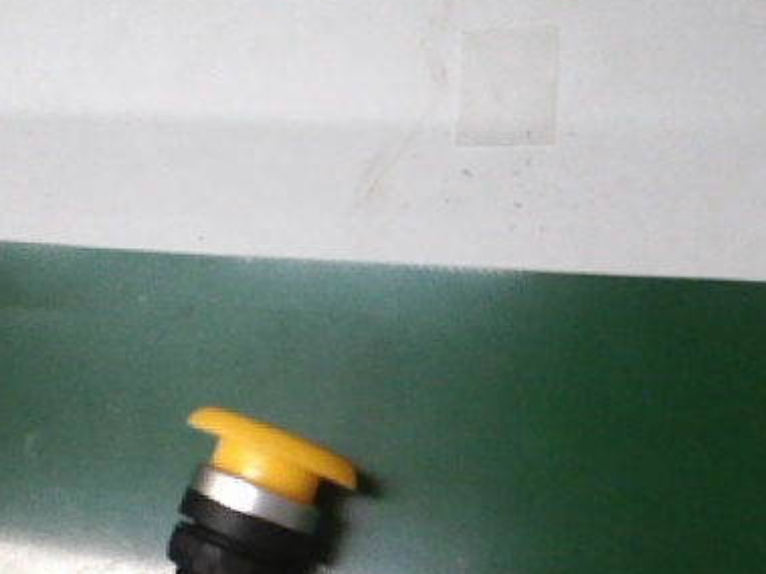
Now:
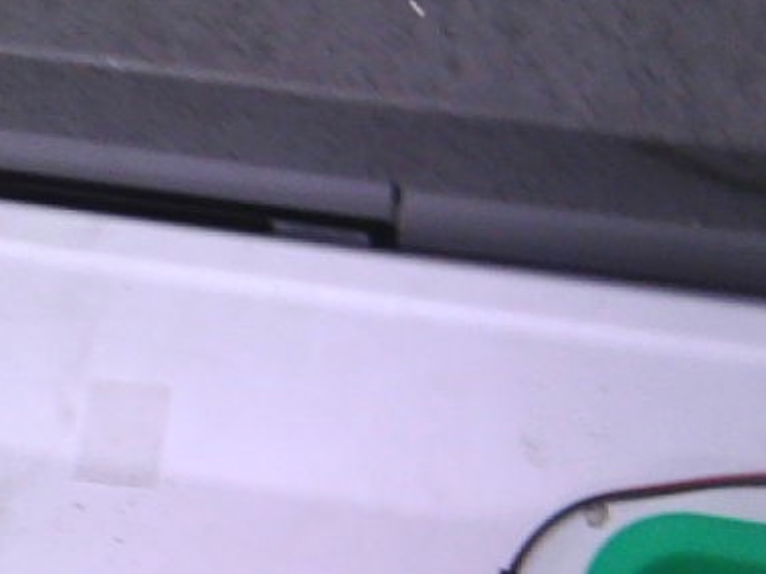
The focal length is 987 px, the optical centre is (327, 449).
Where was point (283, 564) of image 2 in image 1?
[725, 211]
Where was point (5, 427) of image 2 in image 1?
[370, 97]
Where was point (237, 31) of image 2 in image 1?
out of view
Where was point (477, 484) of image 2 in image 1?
out of view
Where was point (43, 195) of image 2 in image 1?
out of view
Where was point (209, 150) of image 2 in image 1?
out of view
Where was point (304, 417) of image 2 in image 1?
[727, 41]
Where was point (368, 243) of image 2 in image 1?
out of view
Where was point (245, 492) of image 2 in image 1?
[665, 135]
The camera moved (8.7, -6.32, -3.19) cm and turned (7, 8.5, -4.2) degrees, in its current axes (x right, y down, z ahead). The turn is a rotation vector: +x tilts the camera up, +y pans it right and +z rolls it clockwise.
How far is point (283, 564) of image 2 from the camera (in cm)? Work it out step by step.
In image 1: (725, 211)
Lens distortion: small
With the camera's turn undone = (725, 211) rotated by (-7, -8.5, 4.2) degrees = (568, 366)
Disparity in x = 568 - 283 = 285 px
Pixels from centre = 568 - 327 = 241 px
Depth = (focal length × move right - pixels from centre × move ahead) / disparity = (987 × 8.7 - 241 × (-3.19)) / 285 = (8586.9 - (-768.79)) / 285 = 9355.69 / 285 = 32.8 cm
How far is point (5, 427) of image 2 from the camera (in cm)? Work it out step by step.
In image 1: (370, 97)
Lens distortion: small
With the camera's turn undone = (370, 97) rotated by (-7, -8.5, 4.2) degrees = (245, 226)
Disparity in x = 245 - 5 = 240 px
Pixels from centre = 245 - 327 = -82 px
Depth = (focal length × move right - pixels from centre × move ahead) / disparity = (987 × 8.7 - (-82) × (-3.19)) / 240 = (8586.9 - 261.58) / 240 = 8325.32 / 240 = 34.7 cm
